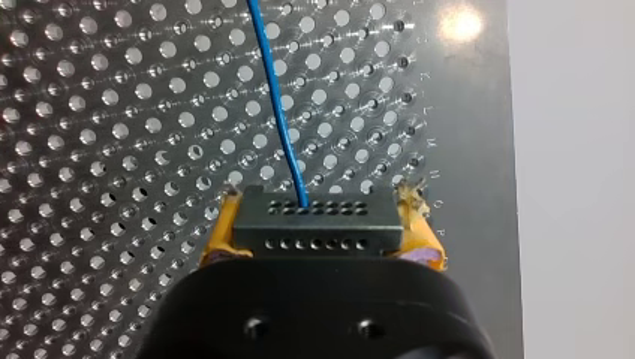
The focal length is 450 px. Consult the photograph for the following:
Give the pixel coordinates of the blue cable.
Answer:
(280,112)

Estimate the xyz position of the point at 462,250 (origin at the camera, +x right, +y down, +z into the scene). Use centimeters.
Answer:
(10.3, 4.2, 32.6)

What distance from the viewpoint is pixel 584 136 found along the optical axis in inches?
12.63

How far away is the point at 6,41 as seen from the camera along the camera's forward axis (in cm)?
25.7

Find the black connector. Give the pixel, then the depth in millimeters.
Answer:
(313,223), 110 millimeters

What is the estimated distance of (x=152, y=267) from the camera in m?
0.30

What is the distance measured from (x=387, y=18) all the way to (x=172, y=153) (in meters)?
0.16

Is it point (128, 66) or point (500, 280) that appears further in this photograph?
point (500, 280)

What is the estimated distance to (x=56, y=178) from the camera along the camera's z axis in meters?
0.28

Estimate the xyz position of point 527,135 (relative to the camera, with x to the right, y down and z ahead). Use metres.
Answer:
(0.145, -0.040, 0.315)

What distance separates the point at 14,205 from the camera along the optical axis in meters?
0.28

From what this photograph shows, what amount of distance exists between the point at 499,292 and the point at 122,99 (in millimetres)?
291

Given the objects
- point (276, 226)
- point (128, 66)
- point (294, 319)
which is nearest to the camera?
point (294, 319)

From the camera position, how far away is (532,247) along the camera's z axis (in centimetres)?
34.1

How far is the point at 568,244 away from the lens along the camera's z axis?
345mm

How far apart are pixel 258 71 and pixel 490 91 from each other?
0.15 meters

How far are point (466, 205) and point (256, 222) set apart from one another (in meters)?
0.24

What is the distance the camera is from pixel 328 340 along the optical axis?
71 millimetres
